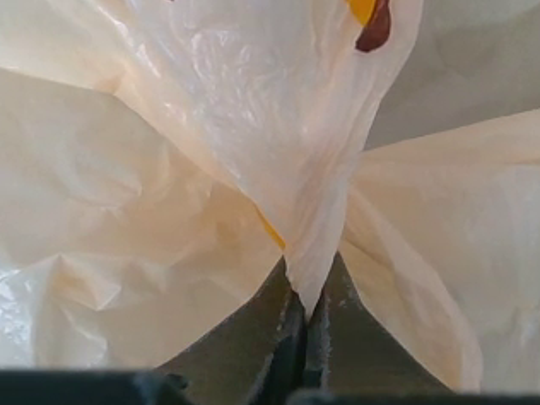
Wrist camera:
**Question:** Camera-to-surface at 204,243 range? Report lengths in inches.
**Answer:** 8.6 inches

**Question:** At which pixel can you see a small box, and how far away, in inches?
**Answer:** There isn't a small box in this view.

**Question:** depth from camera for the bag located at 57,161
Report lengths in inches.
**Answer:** 8.6 inches

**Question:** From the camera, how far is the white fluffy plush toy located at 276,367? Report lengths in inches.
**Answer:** I don't see any white fluffy plush toy in this image.

